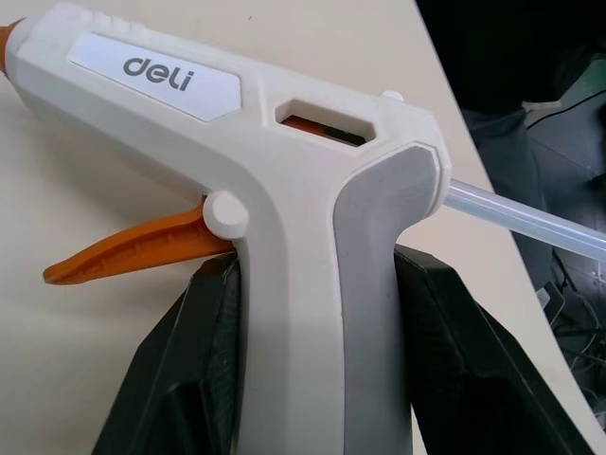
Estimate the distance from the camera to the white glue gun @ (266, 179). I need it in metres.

roughly 0.081 m

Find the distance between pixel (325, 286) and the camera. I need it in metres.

roughly 0.073 m

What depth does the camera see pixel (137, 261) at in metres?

roughly 0.086 m

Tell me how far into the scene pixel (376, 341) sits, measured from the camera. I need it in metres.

roughly 0.074 m

